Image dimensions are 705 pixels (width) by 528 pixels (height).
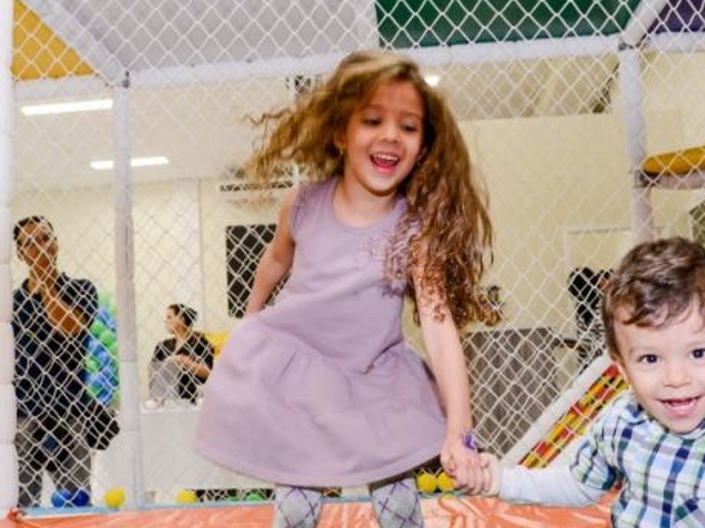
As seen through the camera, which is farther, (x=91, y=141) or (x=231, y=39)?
(x=91, y=141)

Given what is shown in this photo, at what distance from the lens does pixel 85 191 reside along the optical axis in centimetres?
681

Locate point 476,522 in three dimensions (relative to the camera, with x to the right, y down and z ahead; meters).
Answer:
(0.23, 0.49, 1.48)

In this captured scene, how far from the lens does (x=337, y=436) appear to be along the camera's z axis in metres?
0.96

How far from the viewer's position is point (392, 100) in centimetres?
108

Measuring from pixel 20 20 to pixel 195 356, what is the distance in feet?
5.03

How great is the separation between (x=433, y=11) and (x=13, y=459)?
1446 mm

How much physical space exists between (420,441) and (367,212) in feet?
1.05

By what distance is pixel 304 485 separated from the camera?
3.10 ft

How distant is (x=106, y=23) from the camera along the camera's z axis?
2124 millimetres

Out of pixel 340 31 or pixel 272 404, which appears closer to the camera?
pixel 272 404

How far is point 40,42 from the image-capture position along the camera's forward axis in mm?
2225

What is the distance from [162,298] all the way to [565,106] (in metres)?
3.23

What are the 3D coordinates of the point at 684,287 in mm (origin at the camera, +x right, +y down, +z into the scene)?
(320, 23, 765)

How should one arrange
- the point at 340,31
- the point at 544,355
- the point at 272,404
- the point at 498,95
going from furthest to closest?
1. the point at 498,95
2. the point at 544,355
3. the point at 340,31
4. the point at 272,404

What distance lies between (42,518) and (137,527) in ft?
0.84

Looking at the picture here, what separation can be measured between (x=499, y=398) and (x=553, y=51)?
4.38ft

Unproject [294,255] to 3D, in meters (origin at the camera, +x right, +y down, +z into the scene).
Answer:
(-0.08, -0.01, 1.17)

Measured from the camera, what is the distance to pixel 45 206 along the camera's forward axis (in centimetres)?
692

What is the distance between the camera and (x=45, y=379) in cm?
220

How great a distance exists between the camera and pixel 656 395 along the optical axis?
2.54 feet

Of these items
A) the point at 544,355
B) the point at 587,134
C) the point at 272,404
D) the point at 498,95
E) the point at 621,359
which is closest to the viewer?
the point at 621,359

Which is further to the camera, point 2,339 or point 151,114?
point 151,114
